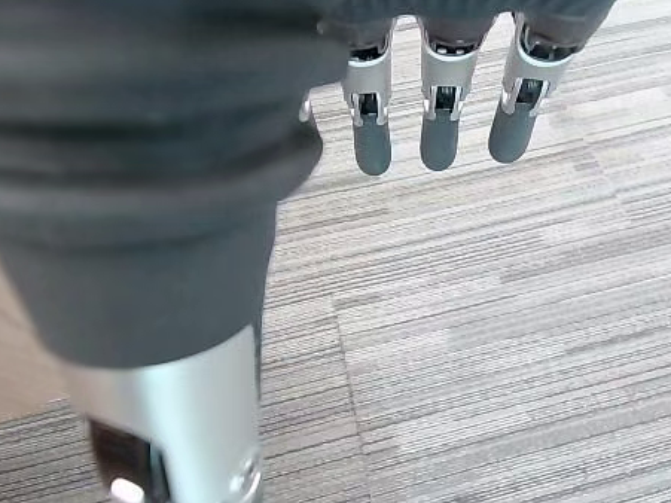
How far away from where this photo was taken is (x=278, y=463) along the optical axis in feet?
1.617

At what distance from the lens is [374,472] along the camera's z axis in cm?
48.3

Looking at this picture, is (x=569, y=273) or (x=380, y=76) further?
(x=569, y=273)

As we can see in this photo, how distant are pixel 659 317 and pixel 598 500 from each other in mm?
225

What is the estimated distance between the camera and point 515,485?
1.542 ft

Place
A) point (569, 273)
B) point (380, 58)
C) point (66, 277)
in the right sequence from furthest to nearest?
point (569, 273)
point (380, 58)
point (66, 277)

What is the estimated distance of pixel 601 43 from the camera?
2.433 feet

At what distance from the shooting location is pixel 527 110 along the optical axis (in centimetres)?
15.9

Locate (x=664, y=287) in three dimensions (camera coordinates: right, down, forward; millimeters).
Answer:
(397, 44, 557)

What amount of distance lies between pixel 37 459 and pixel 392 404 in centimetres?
39.2

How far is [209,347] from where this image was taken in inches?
2.44

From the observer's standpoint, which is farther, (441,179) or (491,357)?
(441,179)

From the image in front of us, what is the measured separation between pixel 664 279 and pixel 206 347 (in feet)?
2.138

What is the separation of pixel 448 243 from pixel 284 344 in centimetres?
24.5

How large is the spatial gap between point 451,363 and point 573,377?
0.447 ft

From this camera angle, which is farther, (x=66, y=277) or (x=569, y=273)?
(x=569, y=273)

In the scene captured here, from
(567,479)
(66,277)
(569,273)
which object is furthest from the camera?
(569,273)

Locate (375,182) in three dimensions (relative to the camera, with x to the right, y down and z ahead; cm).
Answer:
(5.6, -9.4, 65.6)

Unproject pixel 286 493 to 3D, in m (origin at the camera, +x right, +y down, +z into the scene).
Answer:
(-0.052, 0.255, 0.479)

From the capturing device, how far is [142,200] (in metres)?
0.051

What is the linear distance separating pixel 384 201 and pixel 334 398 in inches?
10.66

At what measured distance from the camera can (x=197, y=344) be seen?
61 mm

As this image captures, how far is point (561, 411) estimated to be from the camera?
1.643 feet
